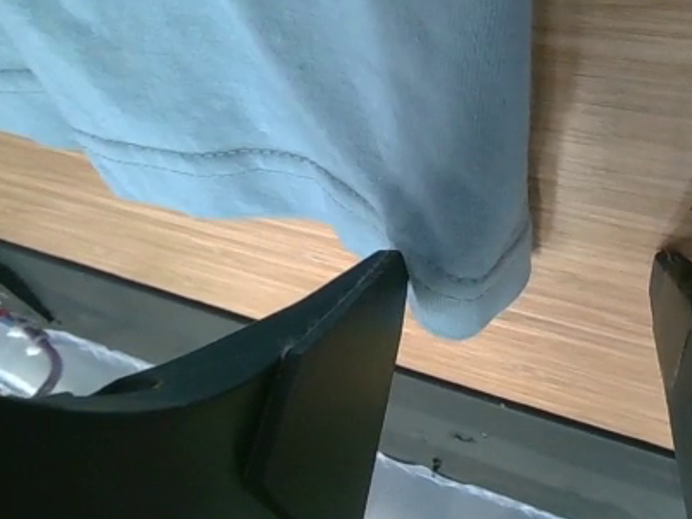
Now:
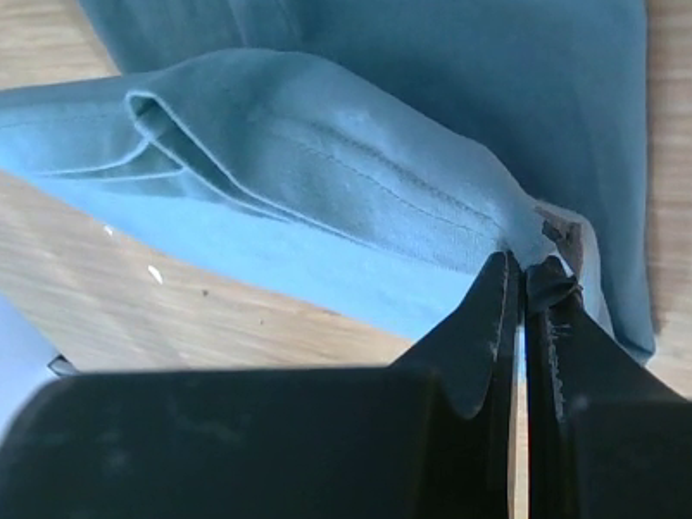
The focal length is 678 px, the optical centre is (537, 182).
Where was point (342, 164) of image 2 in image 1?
out of view
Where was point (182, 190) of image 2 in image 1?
out of view
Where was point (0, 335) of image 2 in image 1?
out of view
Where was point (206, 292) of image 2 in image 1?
out of view
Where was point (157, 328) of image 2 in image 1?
out of view
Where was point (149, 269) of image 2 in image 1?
out of view
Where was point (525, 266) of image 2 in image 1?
on the gripper
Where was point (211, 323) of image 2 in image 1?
out of view
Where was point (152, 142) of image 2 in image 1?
out of view
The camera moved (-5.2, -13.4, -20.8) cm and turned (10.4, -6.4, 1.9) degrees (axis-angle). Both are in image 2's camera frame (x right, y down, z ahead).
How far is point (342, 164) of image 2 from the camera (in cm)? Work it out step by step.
In image 1: out of view, so can't triangulate
Depth ~ 19.4 cm
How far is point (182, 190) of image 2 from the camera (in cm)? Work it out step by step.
In image 1: out of view, so can't triangulate
Depth ~ 22.4 cm
